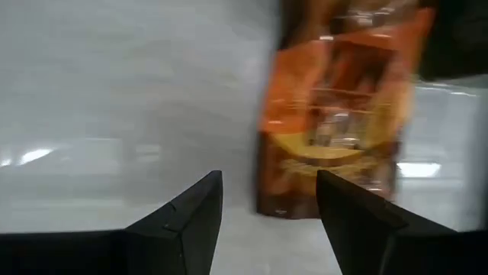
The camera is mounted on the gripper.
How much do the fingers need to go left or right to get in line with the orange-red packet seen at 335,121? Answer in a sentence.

The left-right offset of the orange-red packet seen at 335,121 with respect to the end effector is 3.4 centimeters to the right.

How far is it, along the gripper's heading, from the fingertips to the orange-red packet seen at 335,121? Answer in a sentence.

Along the gripper's pointing direction, the orange-red packet seen at 335,121 lies ahead of the fingertips by 2.6 centimeters.

